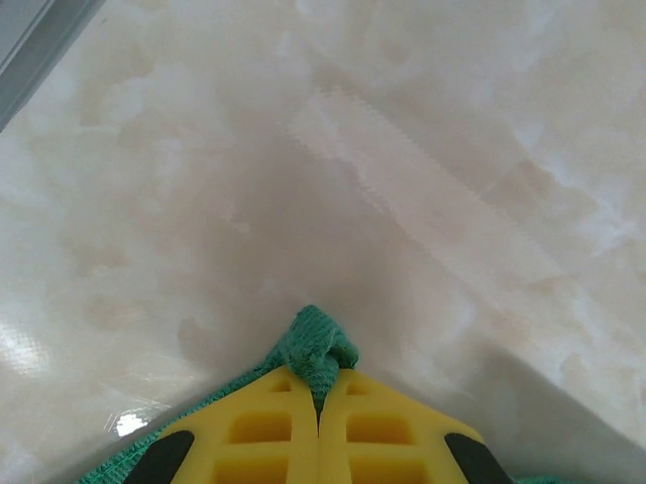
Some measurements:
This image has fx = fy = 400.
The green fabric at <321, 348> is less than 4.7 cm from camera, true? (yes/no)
no
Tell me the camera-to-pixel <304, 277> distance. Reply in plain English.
9.8 cm or so.
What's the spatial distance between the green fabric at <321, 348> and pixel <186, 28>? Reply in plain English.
Estimated: 7.9 cm.
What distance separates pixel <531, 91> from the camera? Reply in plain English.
Roughly 9.5 cm from the viewpoint.
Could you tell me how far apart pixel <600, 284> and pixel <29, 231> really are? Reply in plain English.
Just about 14.2 cm.
